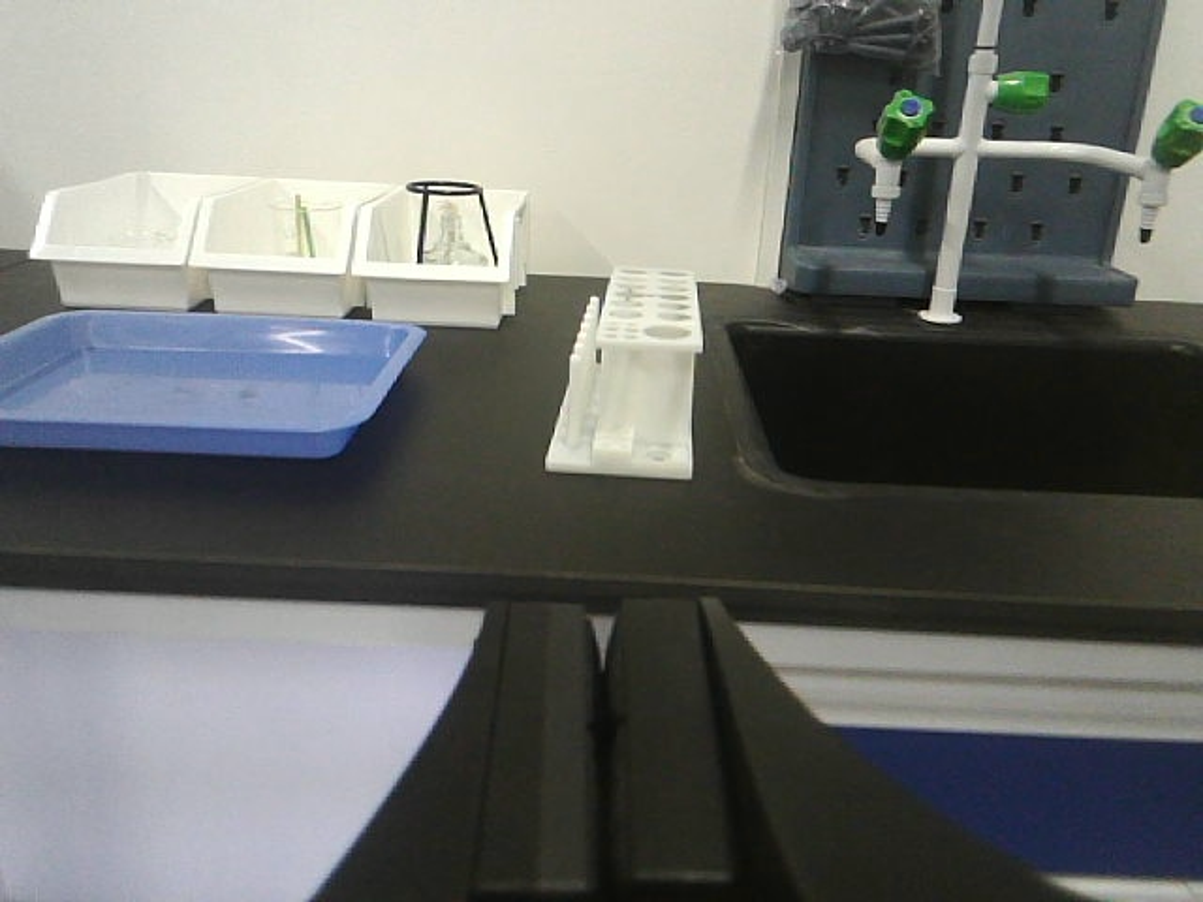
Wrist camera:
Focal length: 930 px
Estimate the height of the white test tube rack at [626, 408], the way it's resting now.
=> I'd say 9.7 centimeters.
